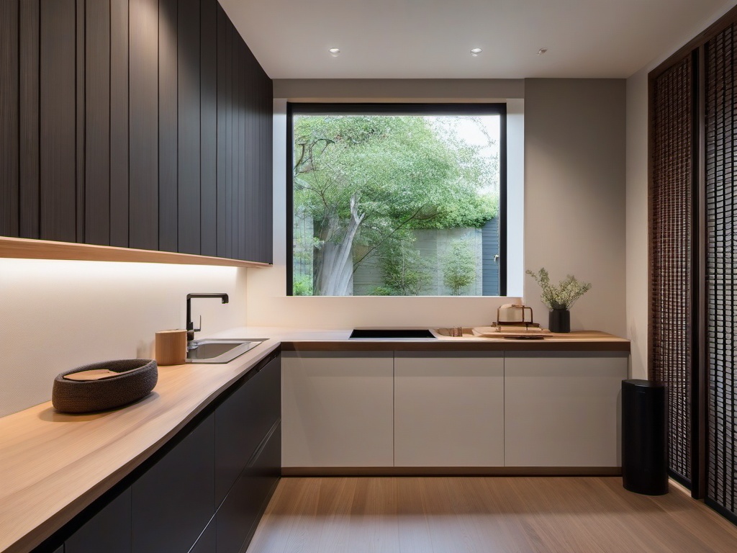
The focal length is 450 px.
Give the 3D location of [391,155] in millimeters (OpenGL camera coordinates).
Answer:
(176, 938, -3477)

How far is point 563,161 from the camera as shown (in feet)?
10.6

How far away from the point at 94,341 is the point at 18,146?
88 centimetres

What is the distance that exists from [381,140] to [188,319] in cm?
203

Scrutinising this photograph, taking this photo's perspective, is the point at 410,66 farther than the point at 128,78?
Yes

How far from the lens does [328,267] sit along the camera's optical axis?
11.5 ft

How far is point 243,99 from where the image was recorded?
2615 mm

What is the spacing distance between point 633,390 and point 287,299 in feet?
7.56

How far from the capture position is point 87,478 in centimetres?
87

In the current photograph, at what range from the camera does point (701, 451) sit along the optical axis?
240cm

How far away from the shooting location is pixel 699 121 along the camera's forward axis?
7.92ft

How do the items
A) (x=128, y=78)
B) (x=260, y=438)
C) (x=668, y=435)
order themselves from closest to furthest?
(x=128, y=78) → (x=260, y=438) → (x=668, y=435)

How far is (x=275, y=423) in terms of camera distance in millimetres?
2555

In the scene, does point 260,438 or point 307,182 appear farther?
point 307,182

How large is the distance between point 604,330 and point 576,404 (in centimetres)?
71

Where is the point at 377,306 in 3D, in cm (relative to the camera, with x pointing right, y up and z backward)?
(7, -22, -330)

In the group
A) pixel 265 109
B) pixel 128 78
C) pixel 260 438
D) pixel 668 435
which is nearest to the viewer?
pixel 128 78

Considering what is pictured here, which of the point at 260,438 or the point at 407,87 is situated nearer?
the point at 260,438

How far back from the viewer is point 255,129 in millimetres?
2848

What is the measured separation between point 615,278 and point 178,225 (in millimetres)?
2913

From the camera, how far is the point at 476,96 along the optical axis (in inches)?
128

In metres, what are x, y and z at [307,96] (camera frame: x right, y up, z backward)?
(-0.45, 1.33, -3.29)

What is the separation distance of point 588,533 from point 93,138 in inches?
103
